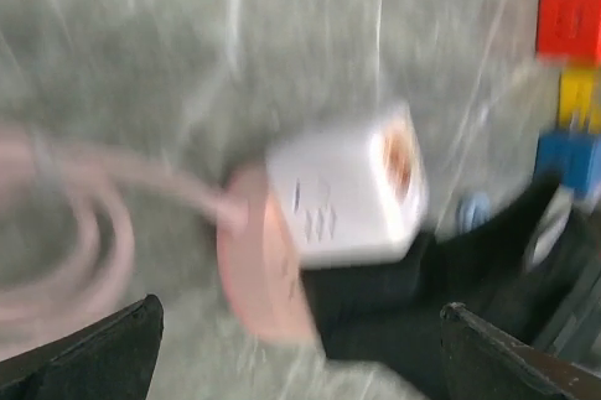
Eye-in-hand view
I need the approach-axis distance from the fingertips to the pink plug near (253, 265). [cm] 6.4 cm.
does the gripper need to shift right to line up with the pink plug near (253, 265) No.
